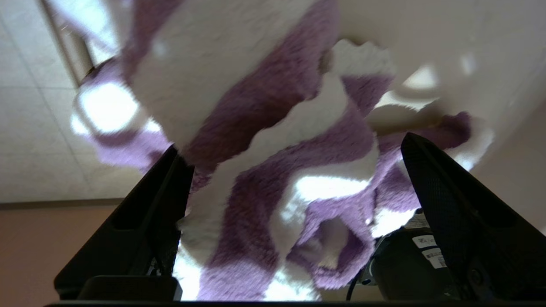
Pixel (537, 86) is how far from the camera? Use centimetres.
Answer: Close to 16.0 cm.
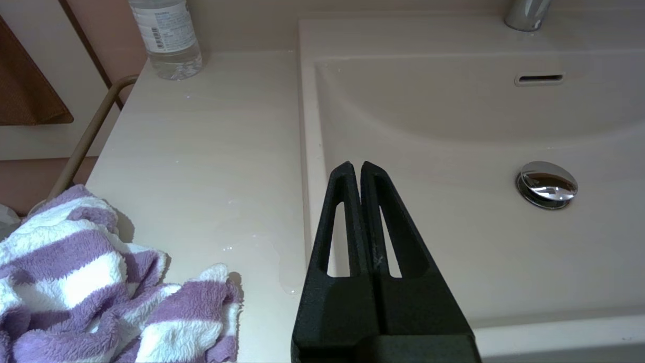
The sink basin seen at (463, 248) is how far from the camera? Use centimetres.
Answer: Close to 35.9 cm.
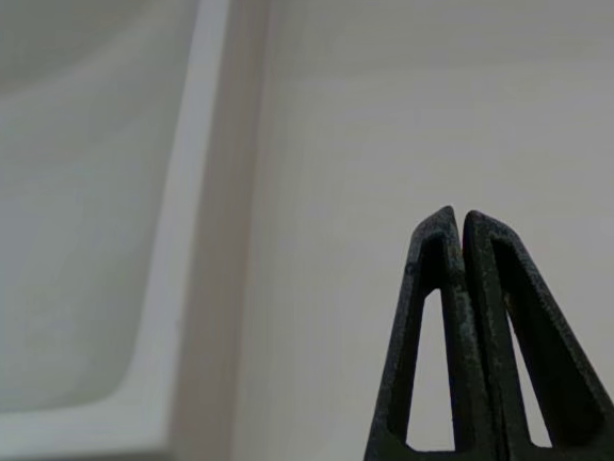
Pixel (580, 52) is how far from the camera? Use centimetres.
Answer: Close to 36.7 cm.
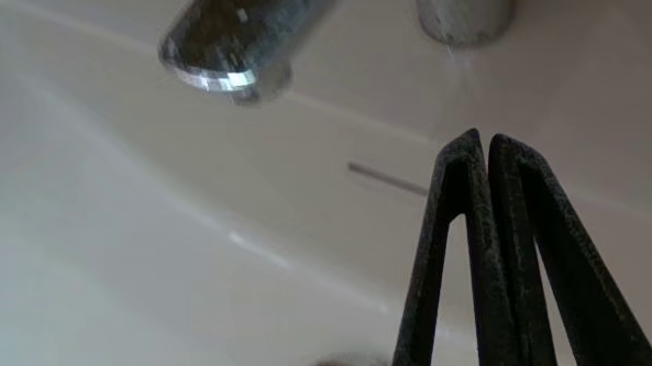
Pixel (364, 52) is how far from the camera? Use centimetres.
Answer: Close to 34.3 cm.
